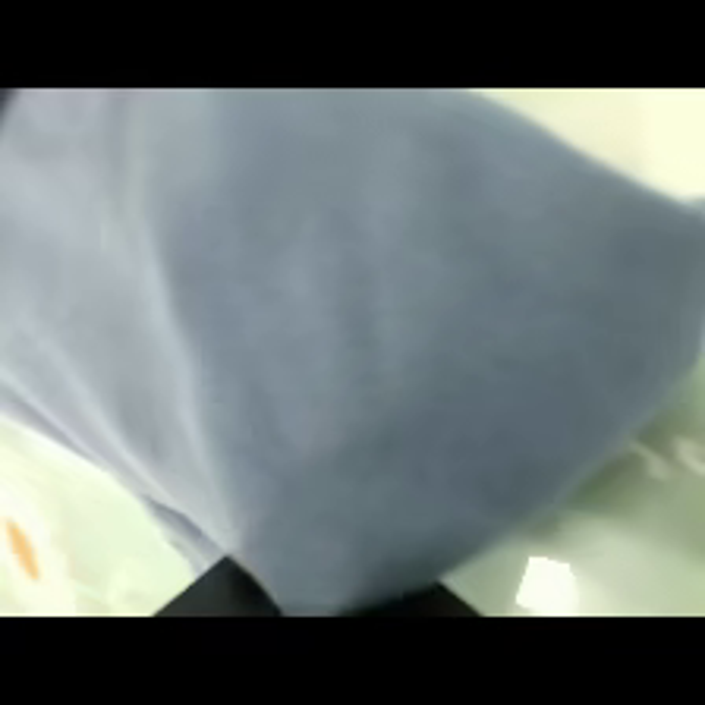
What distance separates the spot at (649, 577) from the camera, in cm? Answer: 13
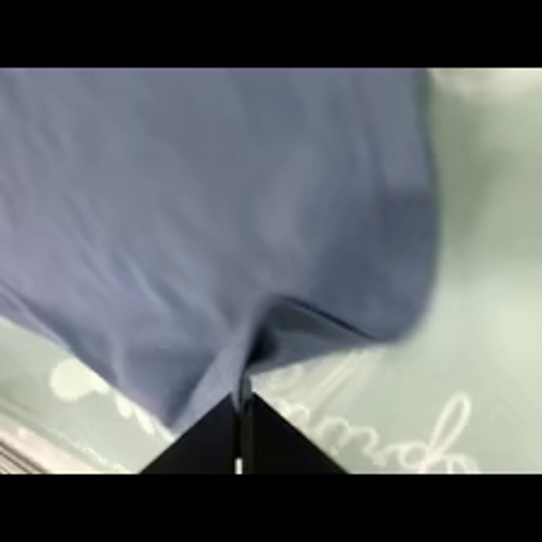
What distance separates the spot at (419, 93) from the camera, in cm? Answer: 15
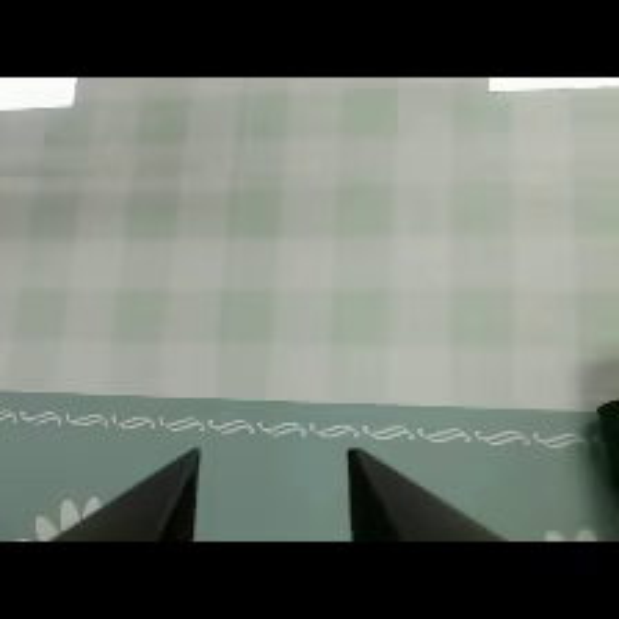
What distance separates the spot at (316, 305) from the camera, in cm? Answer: 44
